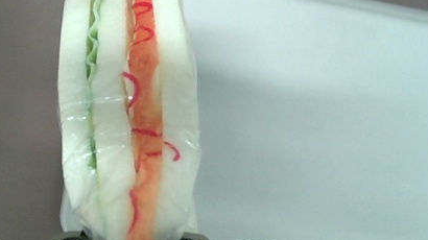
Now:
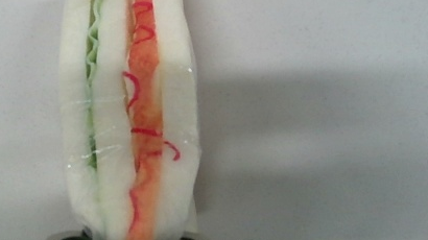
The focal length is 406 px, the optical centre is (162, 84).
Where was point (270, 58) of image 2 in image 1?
[363, 147]
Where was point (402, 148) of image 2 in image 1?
[419, 214]
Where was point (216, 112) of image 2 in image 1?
[323, 168]
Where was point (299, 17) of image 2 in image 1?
[387, 128]
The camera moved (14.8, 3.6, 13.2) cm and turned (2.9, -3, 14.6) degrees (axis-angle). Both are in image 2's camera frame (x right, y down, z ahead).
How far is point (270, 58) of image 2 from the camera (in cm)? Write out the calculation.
Match in image 1: (363, 147)
Lens distortion: small
Without the rotation = (363, 147) rotated by (-2.9, 3, -14.6) degrees = (404, 113)
Disparity in x = 404 - 270 = 134 px
Pixels from centre = 404 - 162 = 242 px
Depth = (focal length * move right - pixels from centre * move ahead) / disparity = (406 * 14.8 - 242 * 13.2) / 134 = (6008.8 - 3194.4) / 134 = 2814.4 / 134 = 21.0 cm
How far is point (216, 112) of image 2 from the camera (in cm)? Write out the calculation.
Match in image 1: (323, 168)
Lens distortion: small
Without the rotation = (323, 168) rotated by (-2.9, 3, -14.6) degrees = (369, 144)
Disparity in x = 369 - 216 = 153 px
Pixels from centre = 369 - 162 = 207 px
Depth = (focal length * move right - pixels from centre * move ahead) / disparity = (406 * 14.8 - 207 * 13.2) / 153 = (6008.8 - 2732.4) / 153 = 3276.4 / 153 = 21.4 cm
